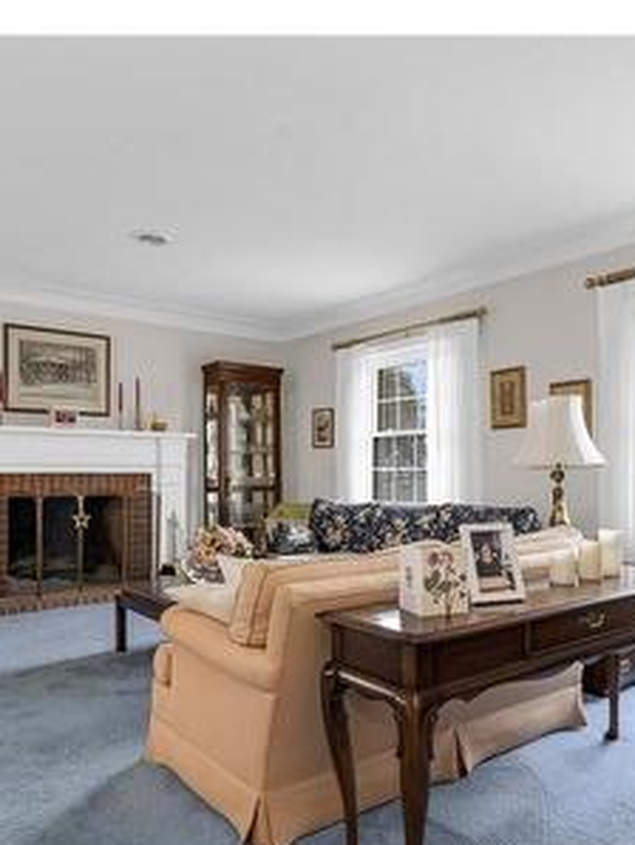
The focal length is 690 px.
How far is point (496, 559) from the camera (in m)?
1.934
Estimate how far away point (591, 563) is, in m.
2.340
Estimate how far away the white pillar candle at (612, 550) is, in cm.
239.3
